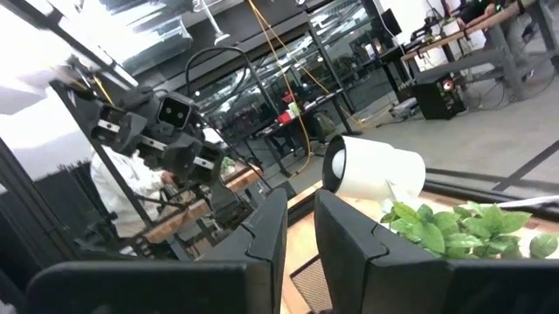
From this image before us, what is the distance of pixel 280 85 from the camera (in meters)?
4.63

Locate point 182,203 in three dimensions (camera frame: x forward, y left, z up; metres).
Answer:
(1.863, 0.623, -0.320)

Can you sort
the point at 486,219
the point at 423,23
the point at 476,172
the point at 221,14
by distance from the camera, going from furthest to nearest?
the point at 221,14 → the point at 423,23 → the point at 476,172 → the point at 486,219

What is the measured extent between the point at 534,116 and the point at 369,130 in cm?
215.8

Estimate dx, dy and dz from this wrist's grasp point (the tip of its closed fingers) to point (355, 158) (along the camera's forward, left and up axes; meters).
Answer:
(0.346, -0.114, 0.013)

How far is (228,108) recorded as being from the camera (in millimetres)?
4615

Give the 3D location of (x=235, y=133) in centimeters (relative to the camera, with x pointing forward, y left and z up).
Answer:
(465.9, 69.7, 34.2)

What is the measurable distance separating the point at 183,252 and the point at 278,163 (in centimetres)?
300.0

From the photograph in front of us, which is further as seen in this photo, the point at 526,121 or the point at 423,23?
the point at 423,23

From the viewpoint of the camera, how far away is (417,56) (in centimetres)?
360.5

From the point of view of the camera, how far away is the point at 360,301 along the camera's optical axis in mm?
67

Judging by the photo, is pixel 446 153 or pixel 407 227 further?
pixel 446 153

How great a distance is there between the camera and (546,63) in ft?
9.92

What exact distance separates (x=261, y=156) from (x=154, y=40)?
233.3 cm

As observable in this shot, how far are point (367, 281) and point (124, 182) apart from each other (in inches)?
77.83

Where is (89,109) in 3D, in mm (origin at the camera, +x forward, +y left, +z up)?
(2110, 1408, 339)

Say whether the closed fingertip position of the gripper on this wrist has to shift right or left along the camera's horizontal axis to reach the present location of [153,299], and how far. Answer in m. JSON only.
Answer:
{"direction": "left", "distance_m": 0.026}

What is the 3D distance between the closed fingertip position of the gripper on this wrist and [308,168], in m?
3.90

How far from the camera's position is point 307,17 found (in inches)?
175.95

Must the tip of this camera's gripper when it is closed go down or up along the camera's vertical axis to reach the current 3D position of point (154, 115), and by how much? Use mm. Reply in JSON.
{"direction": "up", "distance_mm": 75}

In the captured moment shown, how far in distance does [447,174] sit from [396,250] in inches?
101.49

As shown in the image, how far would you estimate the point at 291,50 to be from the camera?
455.1 centimetres

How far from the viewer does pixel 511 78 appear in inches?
110.59

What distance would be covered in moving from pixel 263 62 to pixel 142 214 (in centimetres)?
336.3

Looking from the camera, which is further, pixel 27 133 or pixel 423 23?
pixel 423 23

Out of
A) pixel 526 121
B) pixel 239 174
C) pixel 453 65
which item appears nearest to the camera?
pixel 239 174

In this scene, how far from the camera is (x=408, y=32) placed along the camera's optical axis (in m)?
3.83
